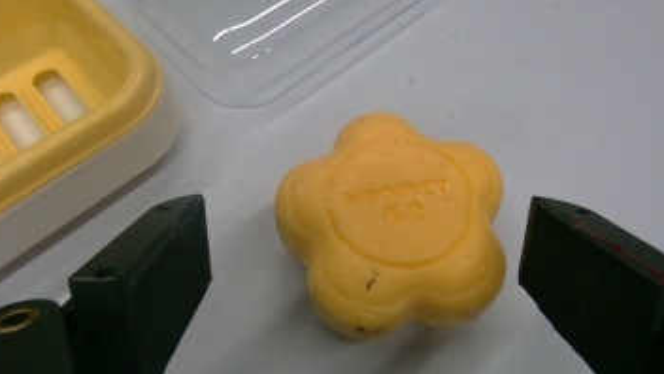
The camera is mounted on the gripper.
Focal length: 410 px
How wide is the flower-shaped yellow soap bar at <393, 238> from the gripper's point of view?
60 millimetres
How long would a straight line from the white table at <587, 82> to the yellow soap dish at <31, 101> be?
223 millimetres
